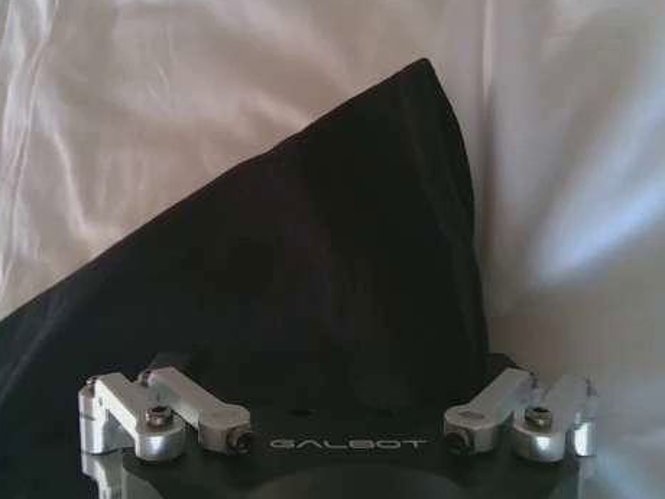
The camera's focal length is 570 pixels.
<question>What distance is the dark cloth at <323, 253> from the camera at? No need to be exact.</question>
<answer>Maybe 22 centimetres.</answer>
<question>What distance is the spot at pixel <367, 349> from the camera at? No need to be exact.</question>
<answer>Maybe 19 centimetres.</answer>
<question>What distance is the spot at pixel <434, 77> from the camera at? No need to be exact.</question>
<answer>Maybe 22 centimetres.</answer>
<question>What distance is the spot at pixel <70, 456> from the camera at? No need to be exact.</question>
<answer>Maybe 26 centimetres.</answer>
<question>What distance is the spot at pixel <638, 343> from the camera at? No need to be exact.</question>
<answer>Maybe 15 centimetres.</answer>
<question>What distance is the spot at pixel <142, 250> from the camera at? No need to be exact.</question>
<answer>Maybe 27 centimetres.</answer>
